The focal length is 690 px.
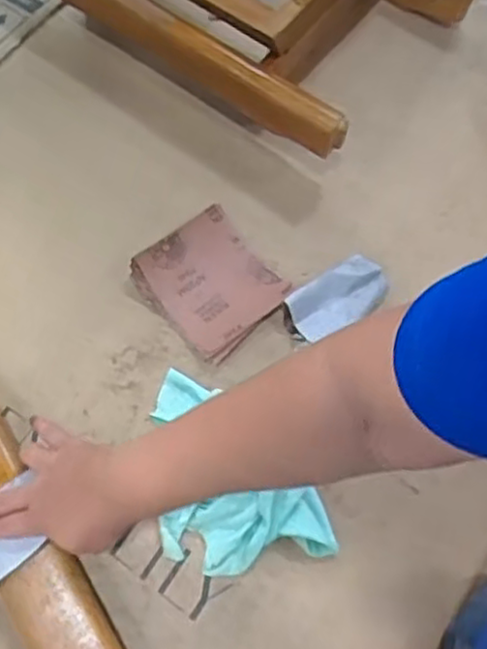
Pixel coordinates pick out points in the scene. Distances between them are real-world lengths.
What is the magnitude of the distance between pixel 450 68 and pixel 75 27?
0.475m

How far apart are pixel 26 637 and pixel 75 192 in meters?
0.447

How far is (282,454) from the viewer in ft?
1.427

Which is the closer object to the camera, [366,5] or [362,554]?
[362,554]

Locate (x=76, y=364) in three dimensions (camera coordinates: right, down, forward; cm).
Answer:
(-16.9, 4.0, 69.1)

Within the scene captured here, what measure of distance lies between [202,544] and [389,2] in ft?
2.227

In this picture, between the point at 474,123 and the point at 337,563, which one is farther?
the point at 474,123

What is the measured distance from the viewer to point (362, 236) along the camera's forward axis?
763mm

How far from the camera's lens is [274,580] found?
640 millimetres

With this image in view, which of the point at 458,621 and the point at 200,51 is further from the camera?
the point at 200,51

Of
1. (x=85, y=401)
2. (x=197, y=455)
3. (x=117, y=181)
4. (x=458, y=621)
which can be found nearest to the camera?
(x=197, y=455)

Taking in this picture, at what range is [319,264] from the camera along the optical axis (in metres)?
0.743

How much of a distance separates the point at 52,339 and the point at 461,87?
0.555 metres

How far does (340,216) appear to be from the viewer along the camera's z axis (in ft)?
2.522

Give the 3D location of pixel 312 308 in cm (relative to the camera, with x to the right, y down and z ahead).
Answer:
(6.8, -1.8, 70.9)

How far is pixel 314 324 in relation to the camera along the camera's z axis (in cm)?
70.9

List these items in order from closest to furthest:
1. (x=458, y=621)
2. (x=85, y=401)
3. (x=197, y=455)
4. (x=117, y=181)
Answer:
(x=197, y=455), (x=458, y=621), (x=85, y=401), (x=117, y=181)

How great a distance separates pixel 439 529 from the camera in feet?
2.164

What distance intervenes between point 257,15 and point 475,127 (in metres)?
0.288

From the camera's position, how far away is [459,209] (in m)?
0.788

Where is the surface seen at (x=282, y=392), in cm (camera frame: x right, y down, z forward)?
(2.2, 3.9, 41.8)

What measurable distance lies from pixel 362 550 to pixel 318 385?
0.999 ft

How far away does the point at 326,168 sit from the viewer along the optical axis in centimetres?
78.5
